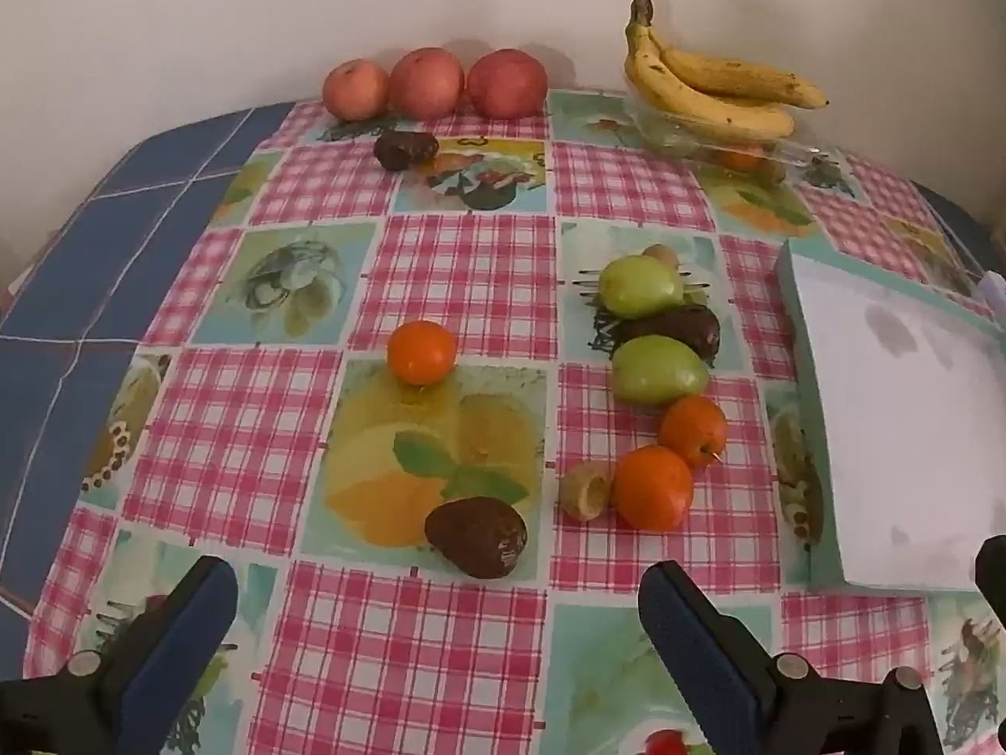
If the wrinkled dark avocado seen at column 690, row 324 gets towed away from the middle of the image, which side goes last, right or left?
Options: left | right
left
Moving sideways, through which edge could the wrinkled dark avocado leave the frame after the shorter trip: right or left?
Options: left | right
right
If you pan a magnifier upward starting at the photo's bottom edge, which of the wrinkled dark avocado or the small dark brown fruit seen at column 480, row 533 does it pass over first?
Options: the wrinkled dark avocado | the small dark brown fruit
the small dark brown fruit
